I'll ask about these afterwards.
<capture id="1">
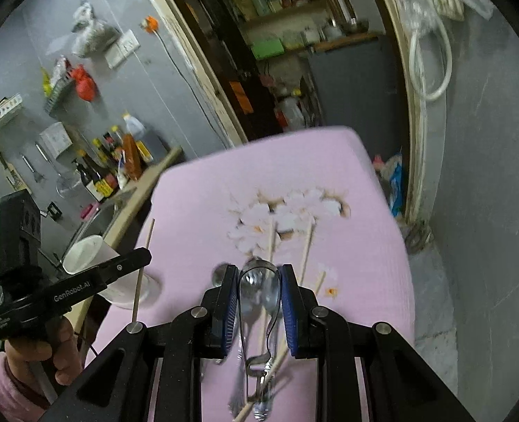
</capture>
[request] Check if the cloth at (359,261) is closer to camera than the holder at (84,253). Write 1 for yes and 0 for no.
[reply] 1
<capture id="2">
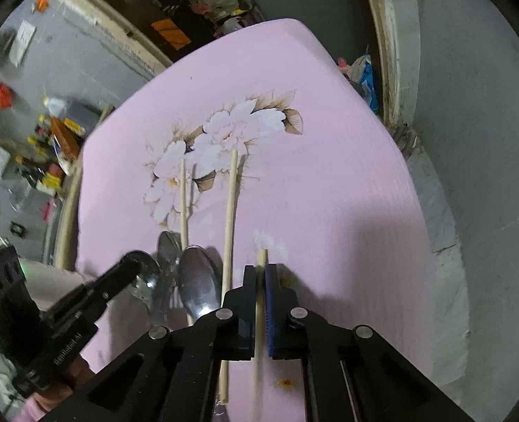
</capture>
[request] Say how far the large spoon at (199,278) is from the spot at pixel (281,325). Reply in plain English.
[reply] approx 6.6cm
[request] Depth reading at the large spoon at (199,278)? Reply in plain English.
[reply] Maybe 12.2cm.
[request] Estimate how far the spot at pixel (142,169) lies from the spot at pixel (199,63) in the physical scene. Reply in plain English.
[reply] Roughly 17.9cm.
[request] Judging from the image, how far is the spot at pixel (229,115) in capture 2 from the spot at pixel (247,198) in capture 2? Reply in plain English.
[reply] Close to 10.0cm.
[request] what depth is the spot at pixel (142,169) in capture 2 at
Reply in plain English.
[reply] 24.3cm or so.
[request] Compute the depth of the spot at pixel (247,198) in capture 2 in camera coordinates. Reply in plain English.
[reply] Estimated at 14.8cm.
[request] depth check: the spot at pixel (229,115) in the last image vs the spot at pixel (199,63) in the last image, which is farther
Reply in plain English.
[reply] The spot at pixel (199,63) in the last image sits farther back.
